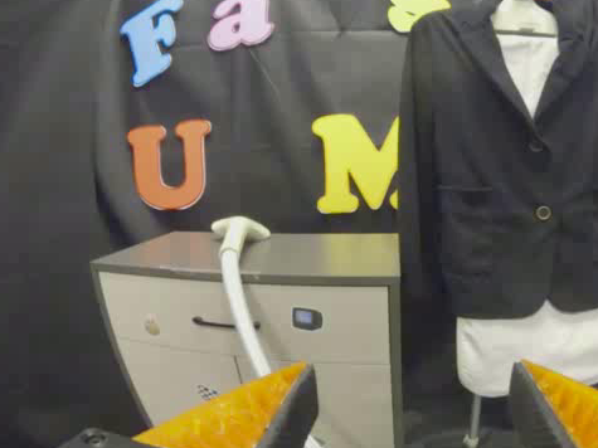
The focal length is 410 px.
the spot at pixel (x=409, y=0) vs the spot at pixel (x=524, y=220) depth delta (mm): 428
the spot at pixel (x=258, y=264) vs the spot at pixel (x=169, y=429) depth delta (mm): 548
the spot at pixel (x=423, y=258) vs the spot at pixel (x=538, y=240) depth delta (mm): 101
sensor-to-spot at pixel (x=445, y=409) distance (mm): 1015
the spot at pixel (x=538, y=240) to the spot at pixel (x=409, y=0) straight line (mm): 908
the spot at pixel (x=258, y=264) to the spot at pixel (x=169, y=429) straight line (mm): 549
